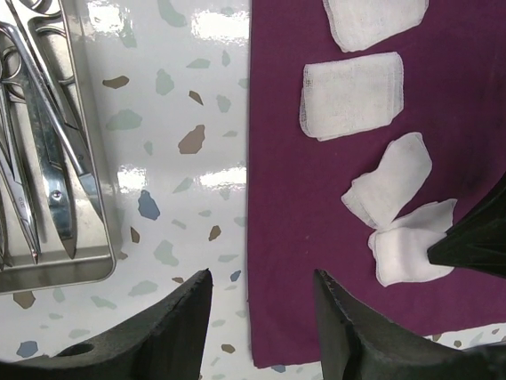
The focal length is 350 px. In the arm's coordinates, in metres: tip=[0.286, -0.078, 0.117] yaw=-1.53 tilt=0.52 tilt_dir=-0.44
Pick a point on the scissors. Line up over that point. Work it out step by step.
Scissors: at (16, 18)
Going straight down, the gripper lands at: (229, 195)
Gap right in the picture ~ -0.103 m
Gap up in the picture ~ 0.103 m
Picture right, in the arm's axes = (cos(yaw), sin(yaw)) = (cos(-1.53), sin(-1.53)) = (0.041, -0.999)
Picture up, in the arm's axes = (-sin(yaw), cos(yaw)) = (0.999, 0.041)
Move = gap right * picture right + gap up * picture up = -0.103 * (0.041, -0.999) + 0.103 * (0.999, 0.041) = (0.099, 0.107) m
Target = tip + move = (0.286, -0.078) + (0.099, 0.107) = (0.385, 0.029) m
Distance to move = sqrt(0.099**2 + 0.107**2) = 0.146 m
Lined up before the move (within 0.02 m)? 0.146 >= 0.02, so no
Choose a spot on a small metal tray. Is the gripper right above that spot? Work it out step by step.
Small metal tray: at (93, 262)
Going straight down, the gripper lands at: (229, 195)
Gap right in the picture ~ -0.094 m
Gap up in the picture ~ -0.038 m
Picture right, in the arm's axes = (cos(yaw), sin(yaw)) = (cos(-1.53), sin(-1.53)) = (0.041, -0.999)
Picture up, in the arm's axes = (-sin(yaw), cos(yaw)) = (0.999, 0.041)
Move = gap right * picture right + gap up * picture up = -0.094 * (0.041, -0.999) + (-0.038) * (0.999, 0.041) = (-0.042, 0.092) m
Target = tip + move = (0.286, -0.078) + (-0.042, 0.092) = (0.244, 0.014) m
Distance to move = sqrt((-0.042)**2 + 0.092**2) = 0.101 m
Lined up (within 0.02 m)? 0.101 >= 0.02, so no
